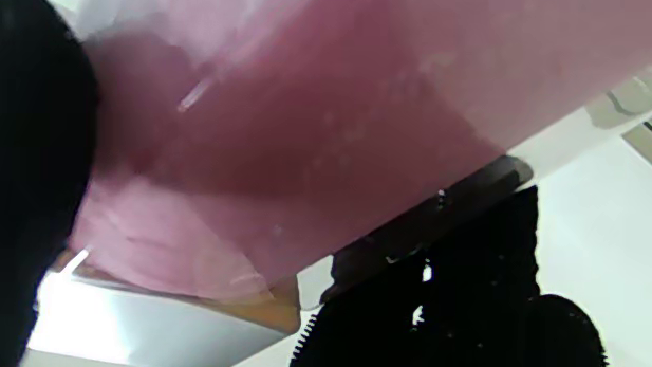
camera to the point at (444, 0) distance pls
Answer: Roughly 7.5 cm.
depth check: the point at (354, 39) vs the point at (634, 142), which is farther
Answer: That would be the point at (634, 142).
Find which of the point at (544, 197) and the point at (318, 41) lies farther from the camera.
Answer: My answer is the point at (544, 197).
Using depth, how far is the point at (318, 41) from the point at (394, 59)?
Answer: The distance is about 1.0 cm.
am i right that the point at (625, 346) is further from camera than the point at (394, 59)
Reply YES or NO.
Answer: YES.
Give the 3D distance separating the point at (354, 39) and the point at (625, 346).
Answer: Around 45.1 cm, point to point.
